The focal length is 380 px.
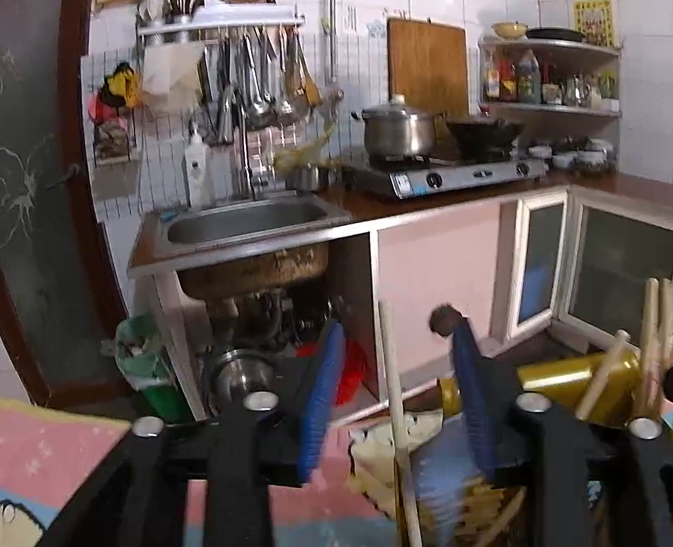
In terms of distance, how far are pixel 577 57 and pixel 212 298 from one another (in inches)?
76.19

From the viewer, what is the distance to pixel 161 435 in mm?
72

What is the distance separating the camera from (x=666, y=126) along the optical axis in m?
1.195

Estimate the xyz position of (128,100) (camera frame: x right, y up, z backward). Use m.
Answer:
(-0.659, 0.500, -0.961)

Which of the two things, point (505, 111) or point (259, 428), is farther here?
point (505, 111)

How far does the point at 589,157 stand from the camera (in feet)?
4.702

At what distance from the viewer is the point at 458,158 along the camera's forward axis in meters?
1.358

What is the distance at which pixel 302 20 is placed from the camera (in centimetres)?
118.0

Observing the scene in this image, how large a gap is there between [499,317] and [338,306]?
0.650m

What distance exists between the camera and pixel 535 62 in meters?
1.474

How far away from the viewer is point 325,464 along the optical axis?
0.968ft

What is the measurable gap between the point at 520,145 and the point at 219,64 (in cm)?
156.2

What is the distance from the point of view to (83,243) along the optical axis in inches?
47.76

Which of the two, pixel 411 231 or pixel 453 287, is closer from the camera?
pixel 411 231

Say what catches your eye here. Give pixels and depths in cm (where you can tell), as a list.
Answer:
- yellow holder (557, 383): 15.2 cm
- blue spoon (445, 494)

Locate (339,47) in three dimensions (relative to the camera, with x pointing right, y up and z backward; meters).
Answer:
(-0.015, 0.876, -1.312)

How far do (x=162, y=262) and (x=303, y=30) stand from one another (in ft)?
3.340

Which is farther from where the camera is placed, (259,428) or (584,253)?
(584,253)
